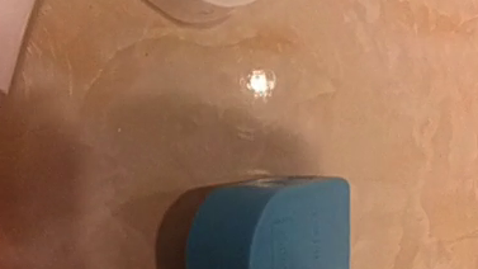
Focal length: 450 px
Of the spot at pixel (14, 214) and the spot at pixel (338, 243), the spot at pixel (14, 214) is lower.
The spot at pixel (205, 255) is 2.1 centimetres above the floor.
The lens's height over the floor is 10.1 centimetres.
